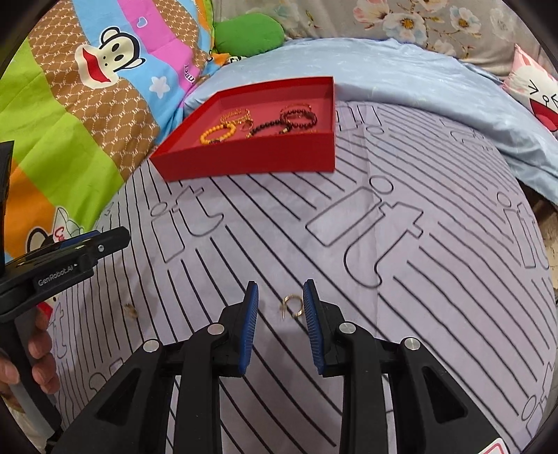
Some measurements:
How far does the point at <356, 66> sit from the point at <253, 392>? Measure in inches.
Straight line: 24.7in.

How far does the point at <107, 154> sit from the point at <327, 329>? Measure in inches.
Straight line: 17.8in.

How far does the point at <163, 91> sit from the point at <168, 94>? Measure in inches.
Straight line: 0.7in.

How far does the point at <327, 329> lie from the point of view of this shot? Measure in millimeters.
79mm, roughly.

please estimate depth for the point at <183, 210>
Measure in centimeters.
Somewhere near 23.4cm.

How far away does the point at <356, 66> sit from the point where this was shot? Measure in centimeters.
The camera is 38.9cm from the point at <356, 66>.

